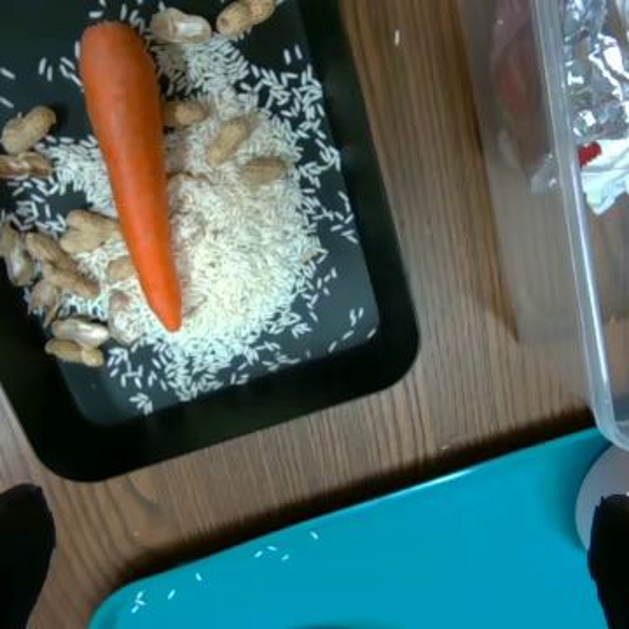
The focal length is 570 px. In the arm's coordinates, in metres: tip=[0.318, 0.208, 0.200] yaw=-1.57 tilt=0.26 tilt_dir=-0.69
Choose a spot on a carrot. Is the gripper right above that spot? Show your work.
Carrot: at (117, 67)
Where the gripper would land: (257, 283)
Gap right in the image ≈ -0.055 m
Gap up in the image ≈ 0.095 m
Image right, in the arm's axes = (cos(yaw), sin(yaw)) = (cos(-1.57), sin(-1.57)) = (0.001, -1.000)
Image up, in the arm's axes = (-sin(yaw), cos(yaw)) = (1.000, 0.001)
Move = gap right × image right + gap up × image up = -0.055 × (0.001, -1.000) + 0.095 × (1.000, 0.001) = (0.095, 0.055) m
Goal = tip + move = (0.318, 0.208) + (0.095, 0.055) = (0.413, 0.263) m
Length of the move = √(0.095² + 0.055²) = 0.110 m
Lined up (within 0.02 m)? 0.110 ≥ 0.02, so no
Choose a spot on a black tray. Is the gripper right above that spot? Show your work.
Black tray: at (95, 439)
Where the gripper would land: (257, 283)
Gap right in the image ≈ -0.085 m
Gap up in the image ≈ -0.079 m
Image right, in the arm's axes = (cos(yaw), sin(yaw)) = (cos(-1.57), sin(-1.57)) = (0.001, -1.000)
Image up, in the arm's axes = (-sin(yaw), cos(yaw)) = (1.000, 0.001)
Move = gap right × image right + gap up × image up = -0.085 × (0.001, -1.000) + (-0.079) × (1.000, 0.001) = (-0.079, 0.085) m
Goal = tip + move = (0.318, 0.208) + (-0.079, 0.085) = (0.239, 0.293) m
Length of the move = √((-0.079)² + 0.085²) = 0.116 m
Lined up (within 0.02 m)? 0.116 ≥ 0.02, so no
